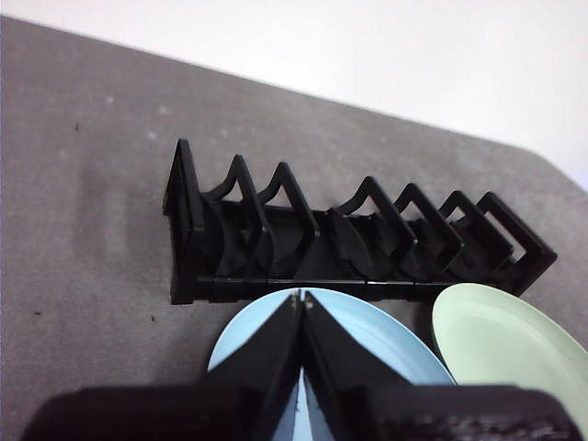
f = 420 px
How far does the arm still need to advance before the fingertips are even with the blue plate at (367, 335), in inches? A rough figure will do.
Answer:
8
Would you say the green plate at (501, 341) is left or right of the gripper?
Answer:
right
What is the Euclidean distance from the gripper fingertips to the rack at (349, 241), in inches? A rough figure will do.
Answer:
13
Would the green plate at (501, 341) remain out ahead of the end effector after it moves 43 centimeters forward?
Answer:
No.
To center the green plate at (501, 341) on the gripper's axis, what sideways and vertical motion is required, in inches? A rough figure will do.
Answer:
8 right / 8 down
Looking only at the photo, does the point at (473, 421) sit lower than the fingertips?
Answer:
Yes.
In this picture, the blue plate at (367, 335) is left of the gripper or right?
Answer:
right
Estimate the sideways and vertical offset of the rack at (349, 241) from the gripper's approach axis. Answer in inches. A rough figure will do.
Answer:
2 right / 4 down
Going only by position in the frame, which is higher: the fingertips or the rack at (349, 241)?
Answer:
The rack at (349, 241).
